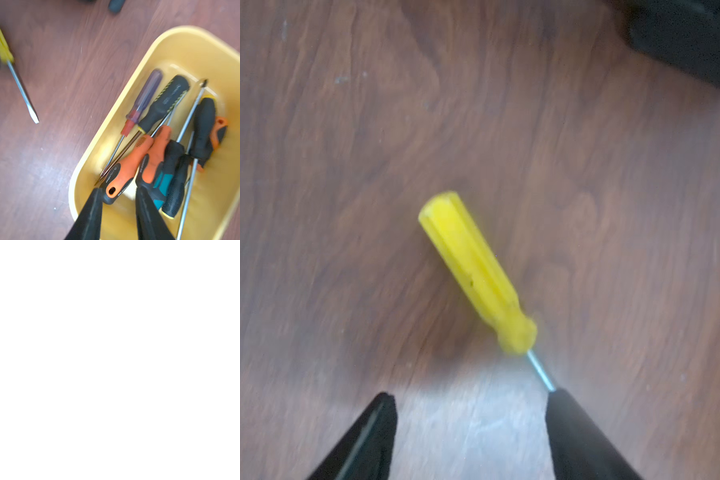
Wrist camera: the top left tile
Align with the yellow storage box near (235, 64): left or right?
Going by the photo, right.
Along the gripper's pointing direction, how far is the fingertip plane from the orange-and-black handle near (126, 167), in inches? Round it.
3 in ahead.
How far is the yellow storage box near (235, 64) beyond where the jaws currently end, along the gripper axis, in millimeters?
About 120 mm.
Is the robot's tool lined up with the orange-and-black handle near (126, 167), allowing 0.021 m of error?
No.
